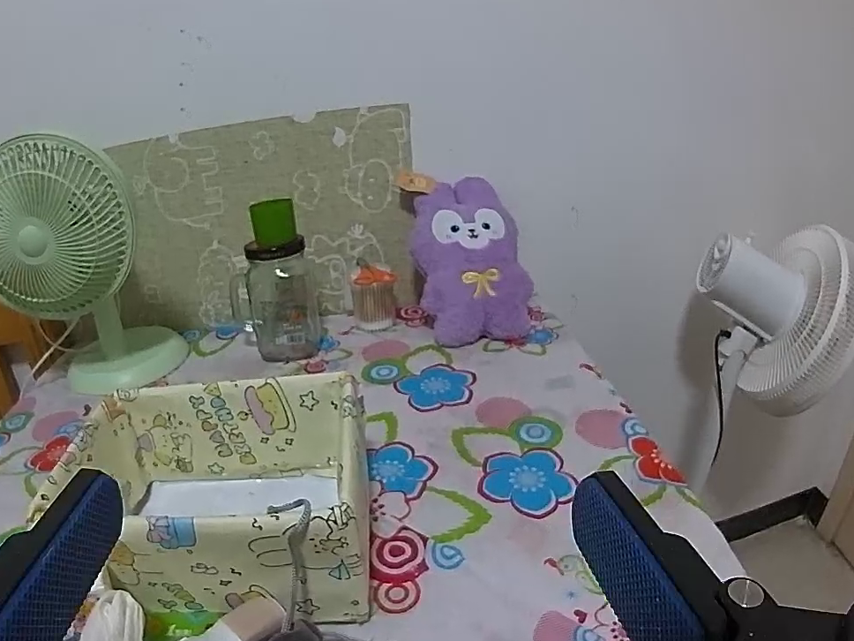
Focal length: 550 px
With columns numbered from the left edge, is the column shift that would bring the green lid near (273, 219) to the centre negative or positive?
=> Positive.
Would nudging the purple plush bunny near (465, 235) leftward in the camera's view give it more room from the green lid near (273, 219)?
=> No.
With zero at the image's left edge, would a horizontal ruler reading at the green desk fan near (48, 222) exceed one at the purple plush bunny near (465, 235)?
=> No.
